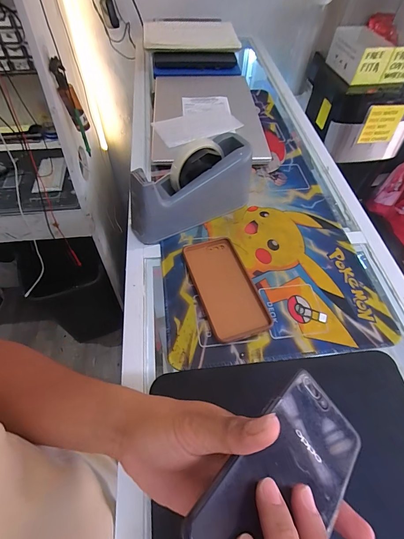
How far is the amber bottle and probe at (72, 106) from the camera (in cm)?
75.9
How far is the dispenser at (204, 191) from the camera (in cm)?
44.2
